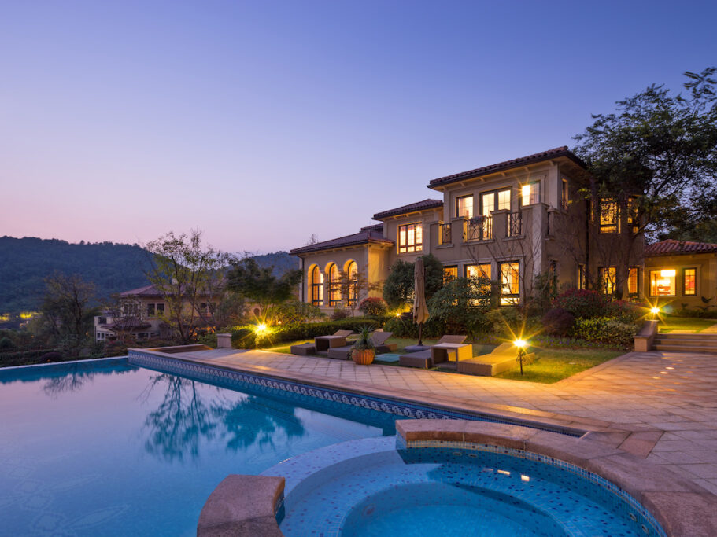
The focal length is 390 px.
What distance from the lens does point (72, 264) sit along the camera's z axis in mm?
34711

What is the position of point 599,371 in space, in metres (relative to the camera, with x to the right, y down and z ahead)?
(5.23, 2.24, 8.30)

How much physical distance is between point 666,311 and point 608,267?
559cm

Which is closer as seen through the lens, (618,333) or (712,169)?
(618,333)

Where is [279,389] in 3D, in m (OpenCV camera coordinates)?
(-1.74, 2.70, 8.63)

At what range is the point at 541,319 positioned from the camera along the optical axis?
504 inches

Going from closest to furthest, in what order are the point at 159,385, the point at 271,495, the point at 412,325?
the point at 271,495
the point at 159,385
the point at 412,325

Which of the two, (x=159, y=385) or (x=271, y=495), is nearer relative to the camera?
(x=271, y=495)

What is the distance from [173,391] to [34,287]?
29.6 meters

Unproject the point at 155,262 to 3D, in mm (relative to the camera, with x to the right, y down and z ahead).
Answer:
(-8825, -233, 16990)

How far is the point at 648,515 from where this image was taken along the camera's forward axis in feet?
9.95

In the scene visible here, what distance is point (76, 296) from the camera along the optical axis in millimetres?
21484

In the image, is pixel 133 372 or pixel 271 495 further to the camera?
pixel 133 372

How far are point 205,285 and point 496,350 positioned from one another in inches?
518

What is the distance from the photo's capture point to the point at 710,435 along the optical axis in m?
4.55

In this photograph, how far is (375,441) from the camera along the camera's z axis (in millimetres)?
5152

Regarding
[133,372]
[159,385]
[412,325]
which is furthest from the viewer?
[412,325]

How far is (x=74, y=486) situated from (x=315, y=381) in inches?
167

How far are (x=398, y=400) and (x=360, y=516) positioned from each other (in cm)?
311

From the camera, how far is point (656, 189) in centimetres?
1567

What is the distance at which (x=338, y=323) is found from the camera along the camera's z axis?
16.0m

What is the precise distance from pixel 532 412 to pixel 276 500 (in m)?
3.75

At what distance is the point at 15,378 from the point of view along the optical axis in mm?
10795
